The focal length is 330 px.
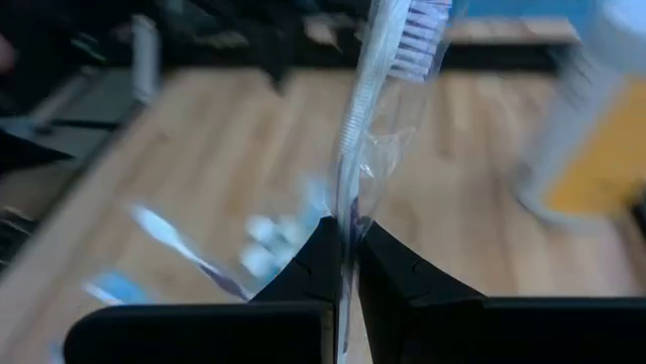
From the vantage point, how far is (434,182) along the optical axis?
0.42 meters

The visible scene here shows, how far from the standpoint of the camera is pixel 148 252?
1.315ft

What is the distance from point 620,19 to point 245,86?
0.51 meters

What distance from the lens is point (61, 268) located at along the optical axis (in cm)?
40.0

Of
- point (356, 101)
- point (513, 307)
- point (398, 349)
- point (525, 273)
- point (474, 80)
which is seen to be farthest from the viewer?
point (474, 80)

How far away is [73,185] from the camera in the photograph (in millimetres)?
491

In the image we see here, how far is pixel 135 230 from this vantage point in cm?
42.5

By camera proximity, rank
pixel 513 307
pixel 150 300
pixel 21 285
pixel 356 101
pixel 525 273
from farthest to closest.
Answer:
pixel 21 285, pixel 150 300, pixel 525 273, pixel 356 101, pixel 513 307

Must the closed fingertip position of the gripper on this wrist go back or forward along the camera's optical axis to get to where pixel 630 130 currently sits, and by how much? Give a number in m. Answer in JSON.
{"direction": "forward", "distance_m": 0.148}

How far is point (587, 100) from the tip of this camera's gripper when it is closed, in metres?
0.27

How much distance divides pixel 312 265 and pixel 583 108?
0.31 m

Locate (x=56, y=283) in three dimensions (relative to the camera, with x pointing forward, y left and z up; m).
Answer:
(0.388, 0.316, -0.125)

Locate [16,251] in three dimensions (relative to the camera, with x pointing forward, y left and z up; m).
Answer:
(0.418, 0.391, -0.093)

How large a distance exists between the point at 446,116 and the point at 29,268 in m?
0.59

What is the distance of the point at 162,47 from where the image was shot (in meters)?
0.64

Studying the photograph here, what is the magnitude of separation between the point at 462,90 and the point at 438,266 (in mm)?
311

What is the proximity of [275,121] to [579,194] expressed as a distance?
40.5cm

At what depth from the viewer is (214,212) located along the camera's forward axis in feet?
1.41

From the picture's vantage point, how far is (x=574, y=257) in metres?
0.34

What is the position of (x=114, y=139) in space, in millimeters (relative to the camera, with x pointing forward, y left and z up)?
(550, 349, 67)

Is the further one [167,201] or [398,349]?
[167,201]

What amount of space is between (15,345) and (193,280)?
190mm

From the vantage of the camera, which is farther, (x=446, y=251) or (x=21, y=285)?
(x=21, y=285)

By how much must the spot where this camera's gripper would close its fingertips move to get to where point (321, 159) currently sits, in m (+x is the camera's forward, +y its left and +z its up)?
(0.358, 0.010, 0.046)

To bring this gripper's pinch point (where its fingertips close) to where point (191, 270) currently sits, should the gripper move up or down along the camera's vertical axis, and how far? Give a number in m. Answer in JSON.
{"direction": "down", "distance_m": 0.087}

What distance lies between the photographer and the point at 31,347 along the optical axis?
0.34 metres

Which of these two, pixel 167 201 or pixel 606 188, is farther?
pixel 167 201
